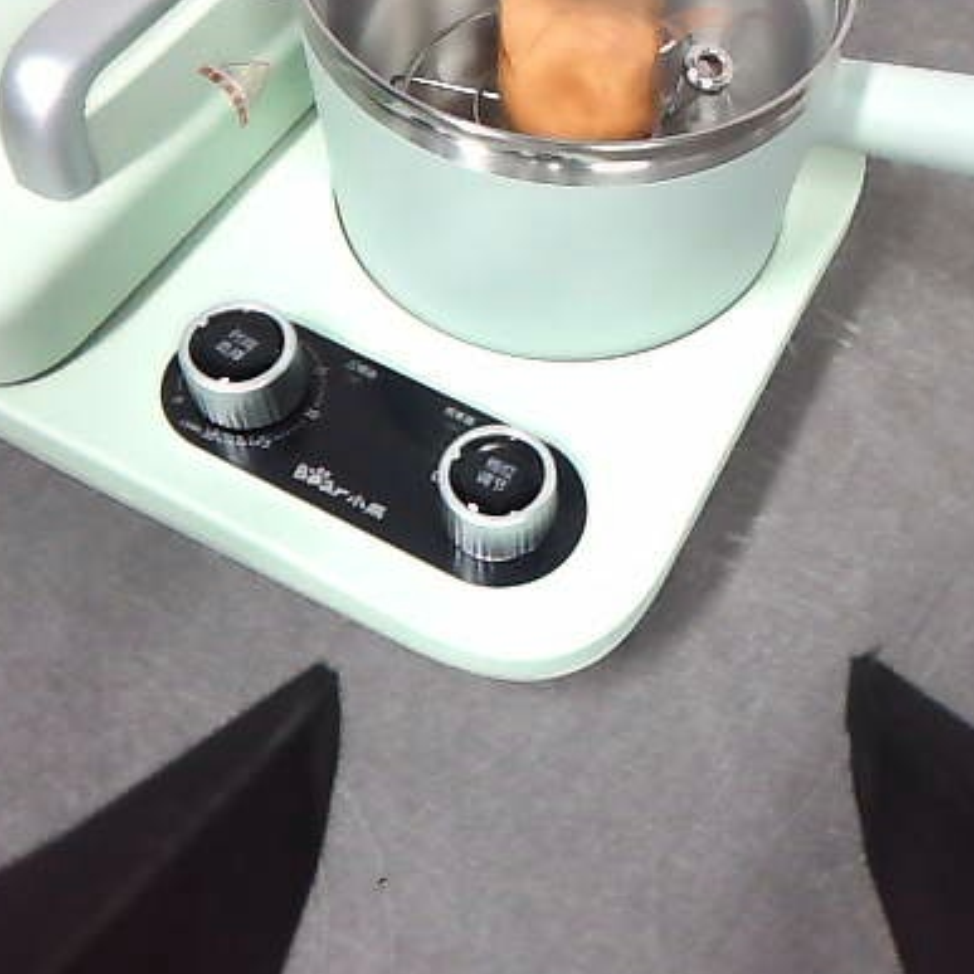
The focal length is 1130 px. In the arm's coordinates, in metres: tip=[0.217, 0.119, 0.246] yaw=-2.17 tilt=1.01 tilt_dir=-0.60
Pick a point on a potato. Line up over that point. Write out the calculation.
Potato: pixel (577, 51)
Spot straight below the gripper: below the picture
Gap right in the picture ≈ -0.006 m
Gap up in the picture ≈ 0.227 m
Picture right, in the arm's axes = (cos(yaw), sin(yaw)) = (cos(-2.17), sin(-2.17)) = (-0.564, -0.826)
Picture up, in the arm's axes = (-sin(yaw), cos(yaw)) = (0.826, -0.564)
Move = gap right × picture right + gap up × picture up = -0.006 × (-0.564, -0.826) + 0.227 × (0.826, -0.564) = (0.191, -0.123) m
Target = tip + move = (0.217, 0.119) + (0.191, -0.123) = (0.408, -0.004) m
Distance to move = √(0.191² + (-0.123)²) = 0.227 m
Lined up already (within 0.02 m)? 0.227 ≥ 0.02, so no
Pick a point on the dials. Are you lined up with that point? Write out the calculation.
Dials: pixel (497, 487)
Spot straight below the gripper: below the picture
Gap right in the picture ≈ -0.027 m
Gap up in the picture ≈ 0.122 m
Picture right, in the arm's axes = (cos(yaw), sin(yaw)) = (cos(-2.17), sin(-2.17)) = (-0.564, -0.826)
Picture up, in the arm's axes = (-sin(yaw), cos(yaw)) = (0.826, -0.564)
Move = gap right × picture right + gap up × picture up = -0.027 × (-0.564, -0.826) + 0.122 × (0.826, -0.564) = (0.116, -0.047) m
Target = tip + move = (0.217, 0.119) + (0.116, -0.047) = (0.333, 0.072) m
Distance to move = √(0.116² + (-0.047)²) = 0.125 m
Lined up (within 0.02 m)? 0.125 ≥ 0.02, so no
